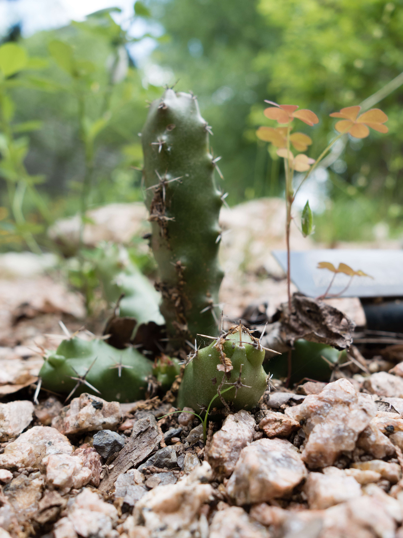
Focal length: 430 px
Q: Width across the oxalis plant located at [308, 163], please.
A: approx. 44 mm
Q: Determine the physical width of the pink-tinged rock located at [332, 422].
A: approx. 24 mm
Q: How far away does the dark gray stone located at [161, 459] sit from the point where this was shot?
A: approx. 126 mm
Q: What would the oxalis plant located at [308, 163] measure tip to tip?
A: approx. 93 mm
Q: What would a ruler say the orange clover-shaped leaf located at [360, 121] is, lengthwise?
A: approx. 19 mm
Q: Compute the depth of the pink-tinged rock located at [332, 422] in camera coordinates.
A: approx. 116 mm
